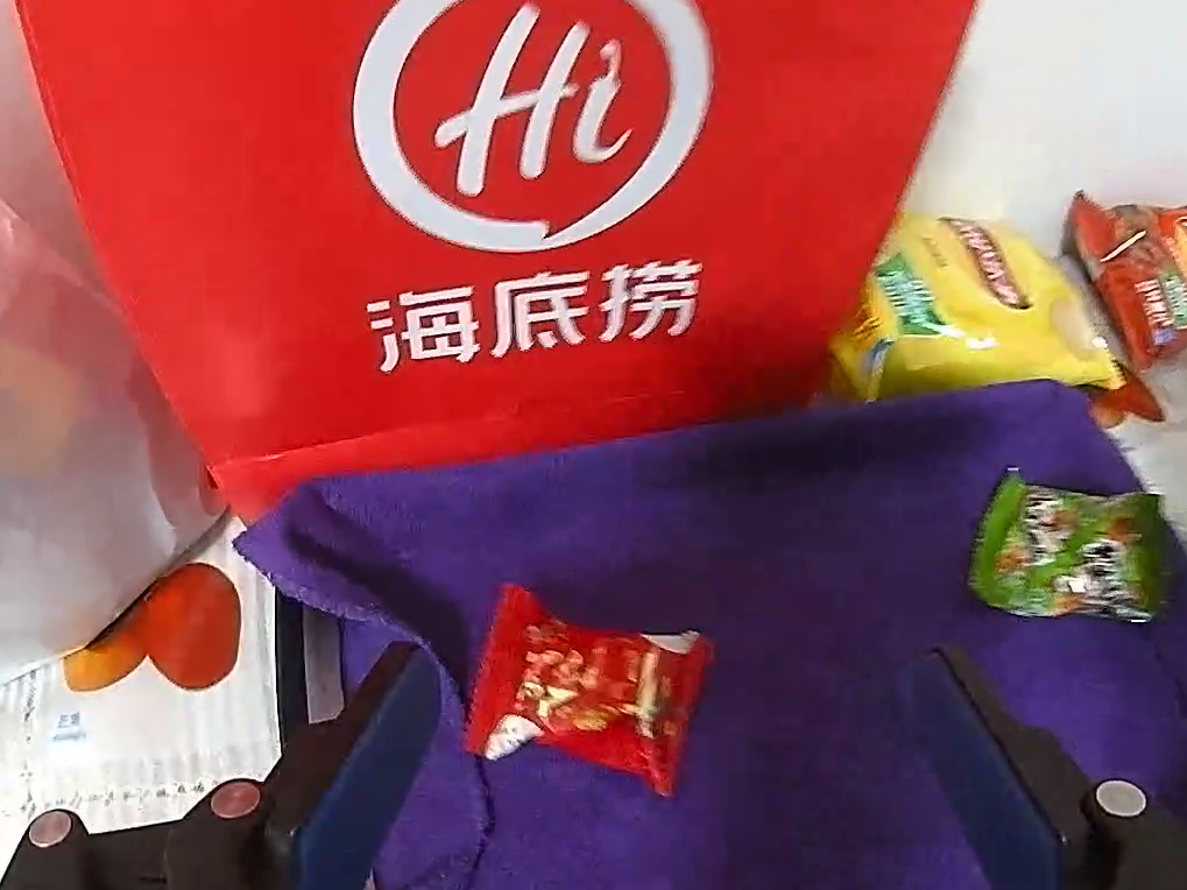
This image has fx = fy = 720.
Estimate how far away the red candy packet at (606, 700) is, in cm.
21.3
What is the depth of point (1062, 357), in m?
0.324
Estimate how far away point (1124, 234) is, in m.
0.388
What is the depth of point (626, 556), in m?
0.245
